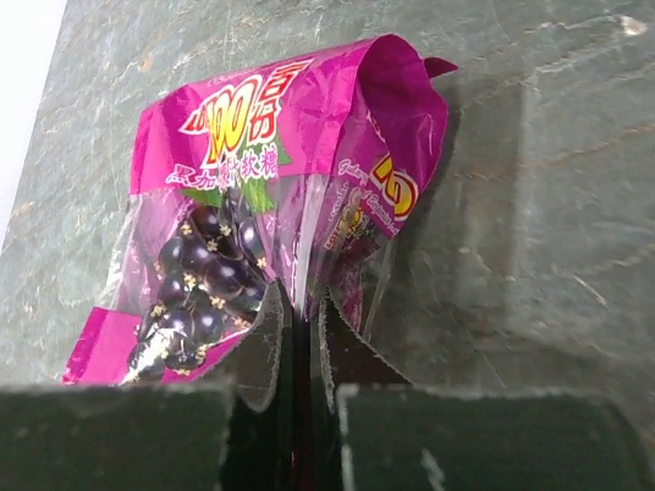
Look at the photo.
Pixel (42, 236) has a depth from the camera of 43.8 centimeters.
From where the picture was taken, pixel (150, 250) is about 17.8 centimeters away.
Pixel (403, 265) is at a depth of 17.9 centimeters.
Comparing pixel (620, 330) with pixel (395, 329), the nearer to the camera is pixel (620, 330).
